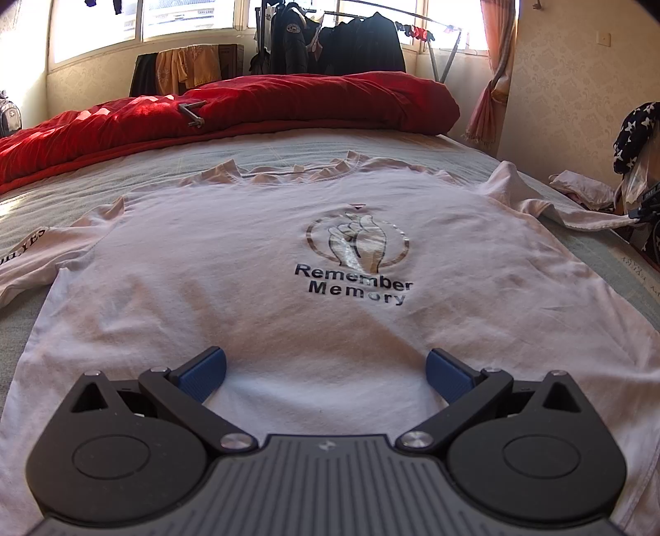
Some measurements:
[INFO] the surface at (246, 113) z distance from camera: 62.0 centimetres.
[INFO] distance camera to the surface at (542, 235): 27.4 centimetres.
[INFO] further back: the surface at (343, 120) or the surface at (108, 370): The surface at (343, 120).
